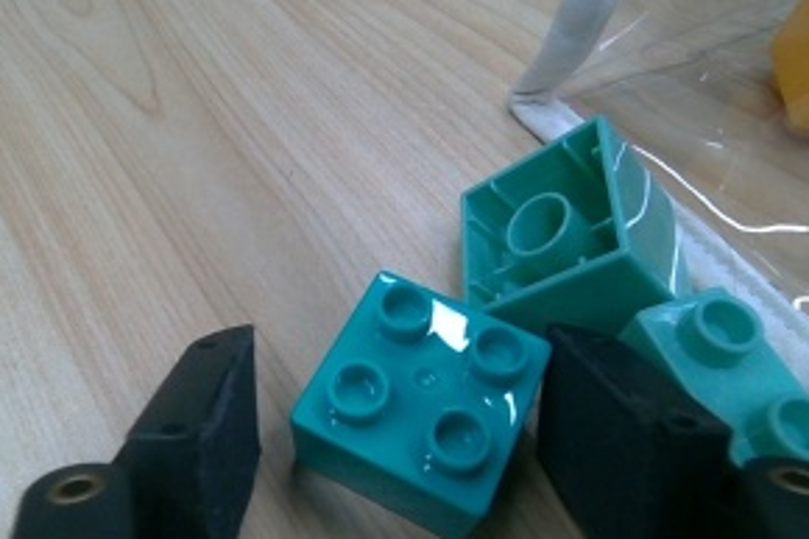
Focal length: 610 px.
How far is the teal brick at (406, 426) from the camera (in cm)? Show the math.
Physical size ≈ 3.4 cm
Endpoints: (371, 497), (466, 308)
Size in the image = √((466 - 371)² + (497 - 308)²) = 212 px
Distance from the camera = focal length × physical size / size in the image = 610 × 3.4 / 212 = 9.8 cm
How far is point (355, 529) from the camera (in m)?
0.10
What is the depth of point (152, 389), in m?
0.11
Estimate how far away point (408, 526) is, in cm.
10.1
